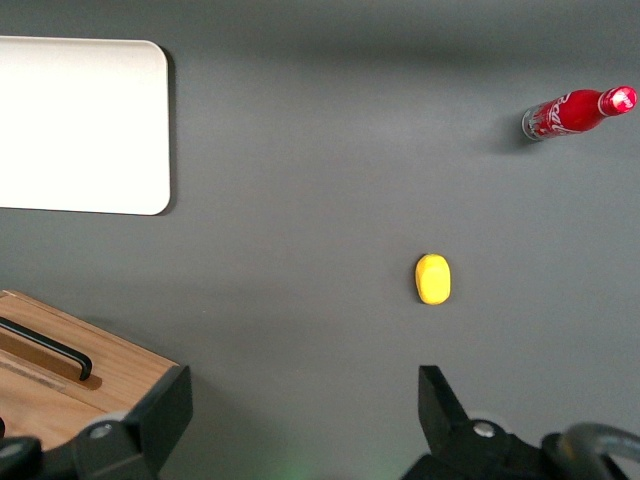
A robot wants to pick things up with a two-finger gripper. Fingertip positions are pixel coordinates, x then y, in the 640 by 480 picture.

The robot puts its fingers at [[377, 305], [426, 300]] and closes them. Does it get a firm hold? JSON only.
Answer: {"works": false, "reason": "finger_hits_object"}

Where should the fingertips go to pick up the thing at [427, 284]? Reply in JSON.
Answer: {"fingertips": [[408, 277], [451, 276]]}

